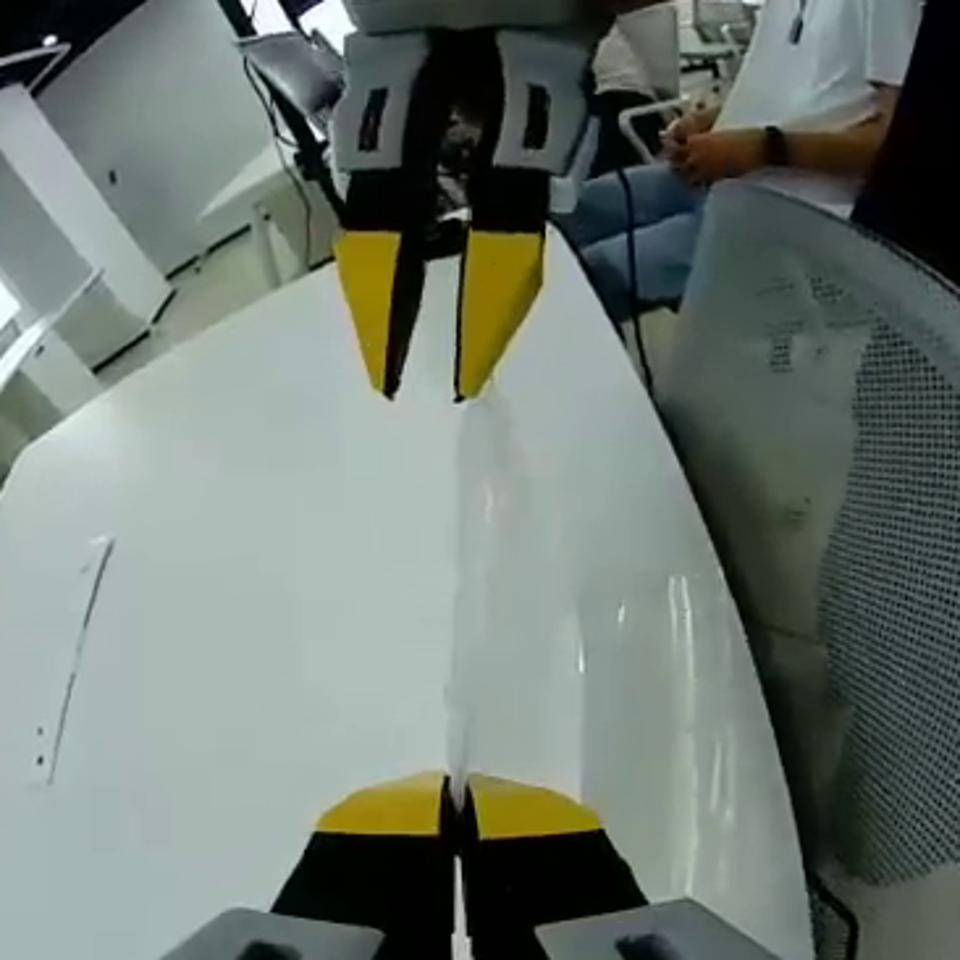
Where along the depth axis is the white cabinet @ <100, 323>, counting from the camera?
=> 363.6 centimetres.
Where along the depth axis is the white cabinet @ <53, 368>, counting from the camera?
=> 262.8 centimetres.
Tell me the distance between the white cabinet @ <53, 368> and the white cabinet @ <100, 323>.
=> 127.8 centimetres.
